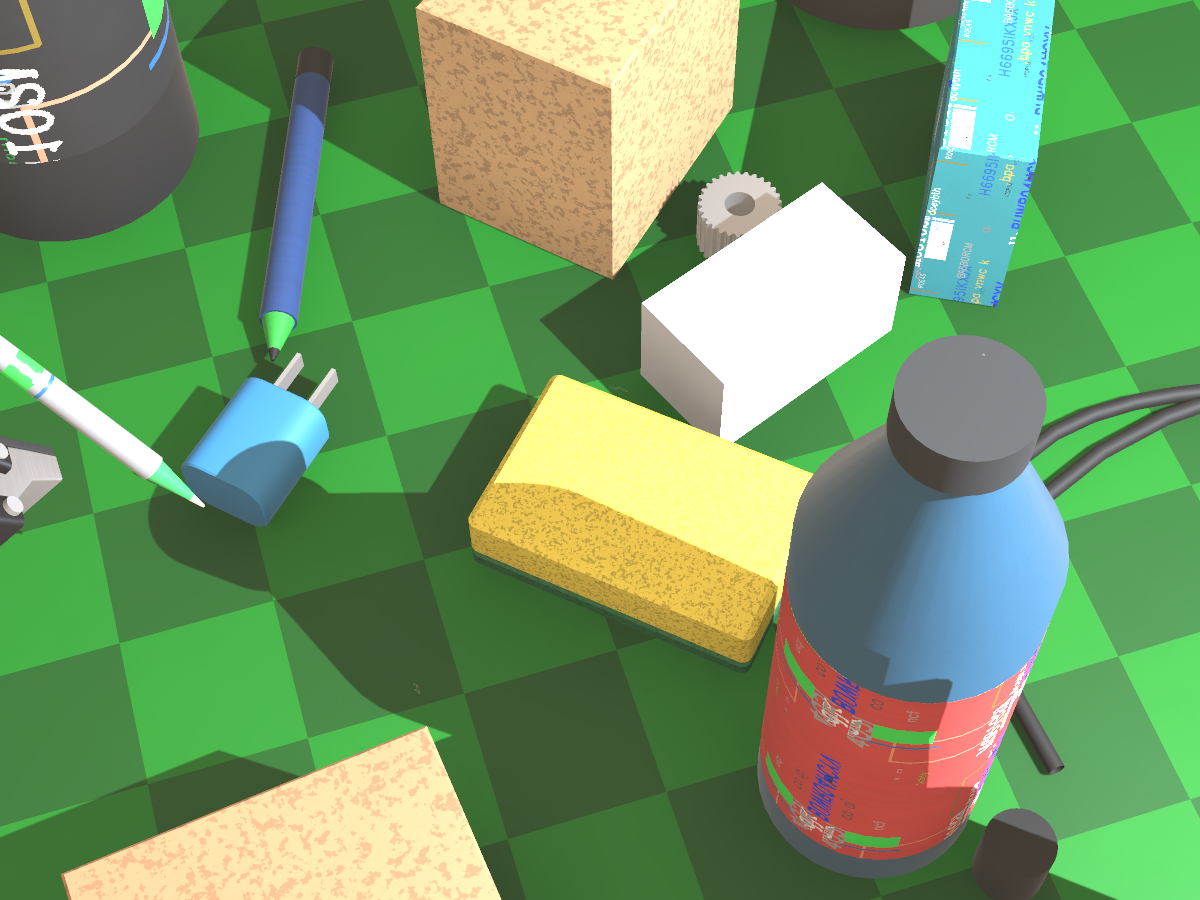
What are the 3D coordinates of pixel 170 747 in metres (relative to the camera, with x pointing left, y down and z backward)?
(0.122, 0.085, -0.553)

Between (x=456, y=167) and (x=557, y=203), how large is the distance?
38mm

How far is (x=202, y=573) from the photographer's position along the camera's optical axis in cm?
58.3

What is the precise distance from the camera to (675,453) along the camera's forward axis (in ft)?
1.885

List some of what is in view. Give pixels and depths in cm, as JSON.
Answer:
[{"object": "gear", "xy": [733, 209], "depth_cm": 64.2}, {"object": "sponge", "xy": [642, 521], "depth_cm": 56.2}]

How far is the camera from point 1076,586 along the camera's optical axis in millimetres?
577

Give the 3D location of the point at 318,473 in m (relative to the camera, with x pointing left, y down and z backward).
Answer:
(0.087, 0.007, -0.601)

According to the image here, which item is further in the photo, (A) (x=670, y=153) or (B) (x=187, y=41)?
(B) (x=187, y=41)

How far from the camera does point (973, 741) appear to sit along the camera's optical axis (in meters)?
0.460

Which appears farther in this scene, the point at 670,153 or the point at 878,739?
the point at 670,153

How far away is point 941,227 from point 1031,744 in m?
0.162

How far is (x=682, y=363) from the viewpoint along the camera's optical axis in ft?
1.926

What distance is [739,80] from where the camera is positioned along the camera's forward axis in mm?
684

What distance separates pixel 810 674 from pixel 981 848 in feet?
0.331

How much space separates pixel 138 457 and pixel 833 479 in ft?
0.624

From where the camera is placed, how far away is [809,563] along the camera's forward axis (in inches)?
16.76

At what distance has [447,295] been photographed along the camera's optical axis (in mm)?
636

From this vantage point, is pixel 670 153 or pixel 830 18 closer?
pixel 670 153
